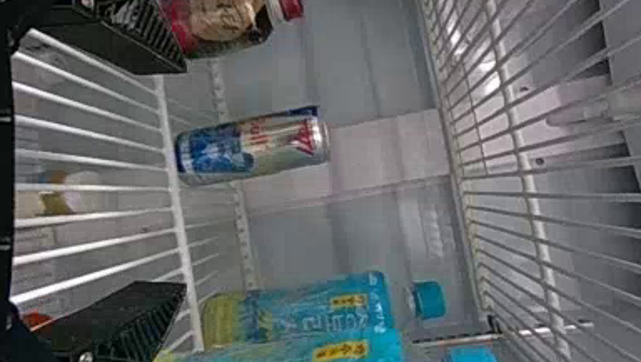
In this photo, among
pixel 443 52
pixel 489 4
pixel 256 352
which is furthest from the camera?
pixel 443 52

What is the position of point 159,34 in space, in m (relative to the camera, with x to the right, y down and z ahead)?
(-0.067, -0.061, 0.148)

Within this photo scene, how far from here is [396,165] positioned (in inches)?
17.97

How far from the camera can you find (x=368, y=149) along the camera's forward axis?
18.15 inches

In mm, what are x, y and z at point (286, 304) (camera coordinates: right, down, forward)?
(-28, 103, 301)

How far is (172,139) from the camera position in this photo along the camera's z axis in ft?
1.058

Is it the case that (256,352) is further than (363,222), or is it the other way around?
(363,222)

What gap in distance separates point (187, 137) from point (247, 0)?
13.4cm

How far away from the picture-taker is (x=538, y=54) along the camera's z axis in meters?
0.448

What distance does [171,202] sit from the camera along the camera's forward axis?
31.1cm

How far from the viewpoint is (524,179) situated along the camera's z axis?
0.893 ft

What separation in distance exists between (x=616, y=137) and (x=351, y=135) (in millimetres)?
311

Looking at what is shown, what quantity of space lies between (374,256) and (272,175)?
0.555ft

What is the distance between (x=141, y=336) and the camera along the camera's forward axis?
132mm

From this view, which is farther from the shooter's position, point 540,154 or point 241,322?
point 540,154

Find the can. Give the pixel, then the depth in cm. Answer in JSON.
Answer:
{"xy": [249, 144], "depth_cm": 30.3}

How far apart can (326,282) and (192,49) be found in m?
0.251

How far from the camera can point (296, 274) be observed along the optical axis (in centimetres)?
48.4

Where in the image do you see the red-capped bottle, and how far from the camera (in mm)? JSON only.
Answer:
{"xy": [226, 14], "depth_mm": 322}
